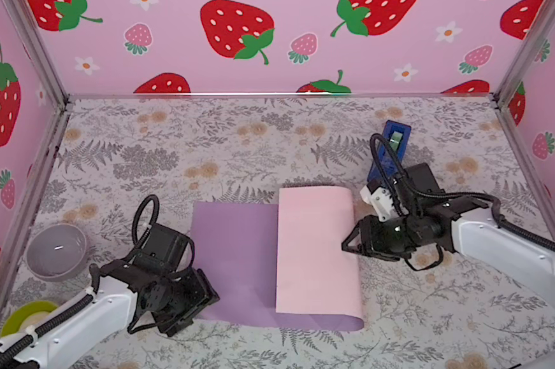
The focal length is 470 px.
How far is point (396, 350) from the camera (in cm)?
83.6
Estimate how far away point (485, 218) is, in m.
0.621
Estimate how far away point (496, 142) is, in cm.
115.7
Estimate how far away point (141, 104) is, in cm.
123.3
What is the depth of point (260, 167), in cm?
109.7
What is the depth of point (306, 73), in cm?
122.3
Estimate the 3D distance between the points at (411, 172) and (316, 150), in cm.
40.6
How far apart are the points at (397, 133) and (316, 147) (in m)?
0.195
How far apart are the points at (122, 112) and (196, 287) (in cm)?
58.8
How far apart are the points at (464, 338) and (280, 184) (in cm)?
47.3
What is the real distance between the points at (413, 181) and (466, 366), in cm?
36.6
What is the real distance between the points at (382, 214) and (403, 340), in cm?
23.8
